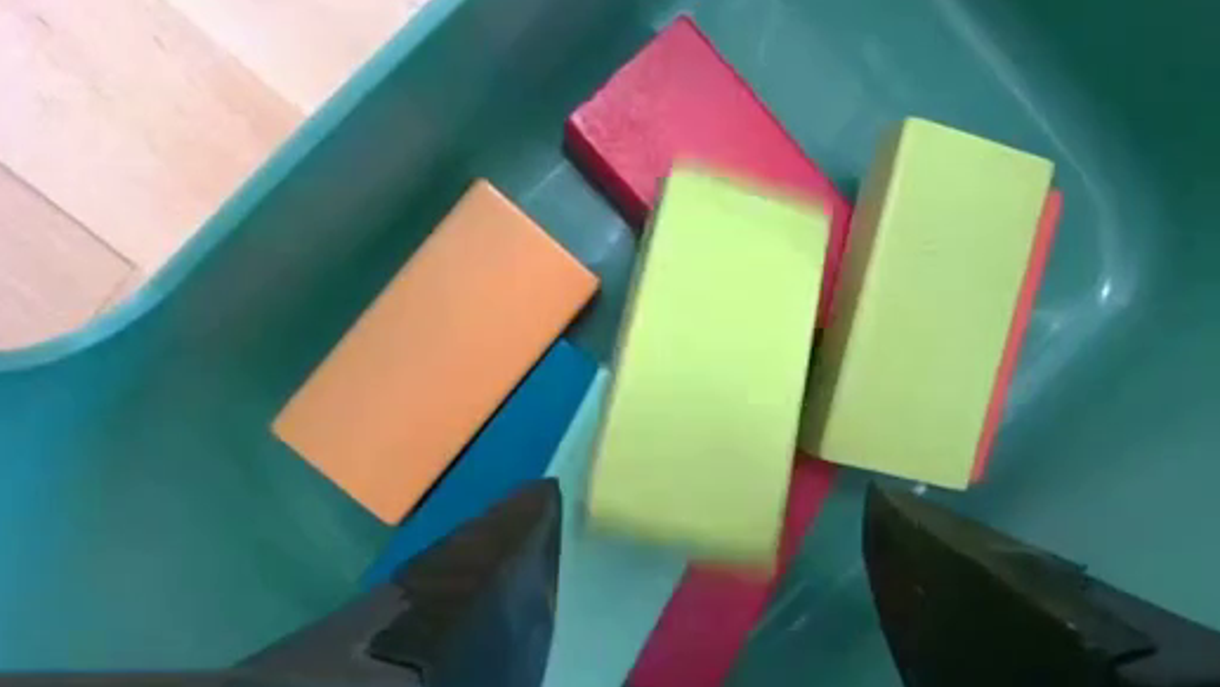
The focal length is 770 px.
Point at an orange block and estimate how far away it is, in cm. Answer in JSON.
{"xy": [407, 388], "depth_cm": 13.8}
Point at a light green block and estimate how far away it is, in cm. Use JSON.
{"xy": [956, 187], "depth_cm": 13.5}
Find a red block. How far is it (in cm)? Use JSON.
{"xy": [673, 107], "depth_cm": 14.2}
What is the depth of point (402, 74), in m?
0.103
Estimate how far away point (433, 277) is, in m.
0.138
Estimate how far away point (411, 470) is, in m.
0.139
